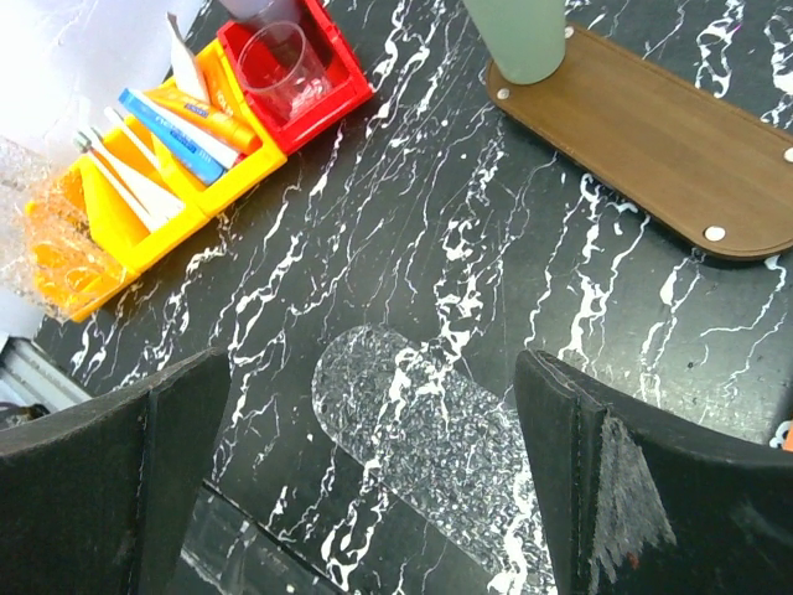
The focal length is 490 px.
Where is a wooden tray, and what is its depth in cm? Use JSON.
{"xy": [695, 160], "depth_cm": 36.7}
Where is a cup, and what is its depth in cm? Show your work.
Position in the image: (281, 58)
Edges: (255, 34), (308, 106)
Apparent span = √((308 - 255)² + (106 - 34)²) = 89 px
Real span ≈ 9.8 cm
Distance = focal length · real span / apparent span = 490 · 9.8 / 89 = 54.0 cm
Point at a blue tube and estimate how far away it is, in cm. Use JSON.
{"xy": [191, 155], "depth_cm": 55.3}
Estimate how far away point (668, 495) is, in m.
0.07
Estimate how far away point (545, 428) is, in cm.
12.1
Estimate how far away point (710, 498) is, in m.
0.06
